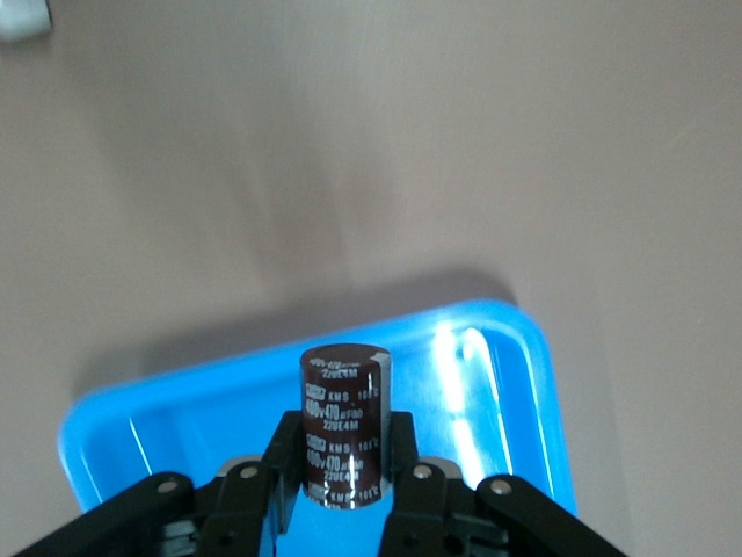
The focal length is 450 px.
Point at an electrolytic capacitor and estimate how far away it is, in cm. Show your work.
Pixel: (342, 427)
Edge pixels: (345, 344), (345, 508)
Span in the image = 508 - 344 = 164 px
Real span: about 5.1 cm
Distance = focal length * real span / span in the image = 450 * 5.1 / 164 = 14.0 cm
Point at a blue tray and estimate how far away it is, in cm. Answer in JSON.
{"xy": [528, 395], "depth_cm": 23.6}
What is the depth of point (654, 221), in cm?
24.7
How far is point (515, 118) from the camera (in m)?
0.23
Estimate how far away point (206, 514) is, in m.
0.11
